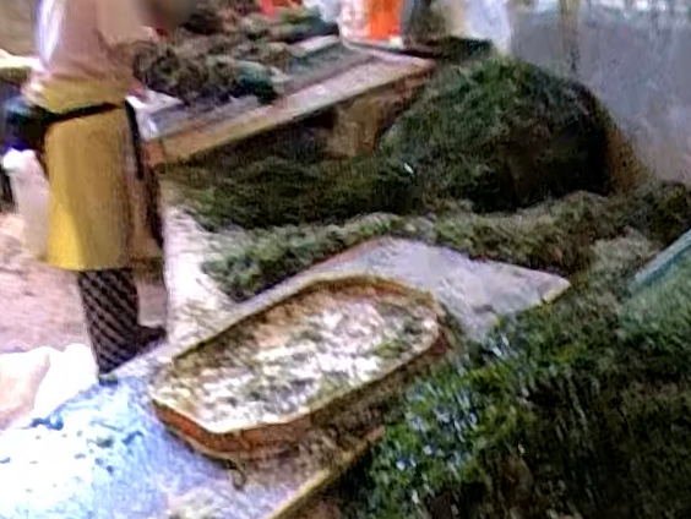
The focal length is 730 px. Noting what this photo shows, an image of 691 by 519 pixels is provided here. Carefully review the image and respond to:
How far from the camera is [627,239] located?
124.4cm

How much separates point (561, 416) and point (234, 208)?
3.551 feet

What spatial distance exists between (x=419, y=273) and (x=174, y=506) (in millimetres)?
539

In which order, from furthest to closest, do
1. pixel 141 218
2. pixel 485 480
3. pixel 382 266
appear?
1. pixel 141 218
2. pixel 382 266
3. pixel 485 480

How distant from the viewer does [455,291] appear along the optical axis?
1.077m

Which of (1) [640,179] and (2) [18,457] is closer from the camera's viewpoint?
(2) [18,457]

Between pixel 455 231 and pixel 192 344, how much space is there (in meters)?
0.475

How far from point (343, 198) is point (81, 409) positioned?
2.945ft

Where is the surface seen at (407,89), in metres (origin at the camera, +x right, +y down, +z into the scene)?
(0.181, -0.496, 2.140)

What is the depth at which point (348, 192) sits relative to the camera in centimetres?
157.9

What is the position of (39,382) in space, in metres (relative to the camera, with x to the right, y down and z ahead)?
(-0.481, 0.194, 1.154)

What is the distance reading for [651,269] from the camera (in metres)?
1.004

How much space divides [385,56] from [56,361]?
1400 millimetres

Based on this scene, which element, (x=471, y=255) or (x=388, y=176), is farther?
(x=388, y=176)

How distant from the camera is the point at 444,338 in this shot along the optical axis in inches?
35.06

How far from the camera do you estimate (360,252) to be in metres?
1.112

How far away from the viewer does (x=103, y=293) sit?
86.73 inches

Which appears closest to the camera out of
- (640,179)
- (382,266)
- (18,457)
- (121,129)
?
(18,457)

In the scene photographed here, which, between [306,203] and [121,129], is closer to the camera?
[306,203]

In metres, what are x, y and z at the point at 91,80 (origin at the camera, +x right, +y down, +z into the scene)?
(-0.665, -0.469, 1.916)

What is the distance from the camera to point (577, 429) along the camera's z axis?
0.601 meters

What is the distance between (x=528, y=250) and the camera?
1.211m

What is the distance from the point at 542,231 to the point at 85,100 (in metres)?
1.336
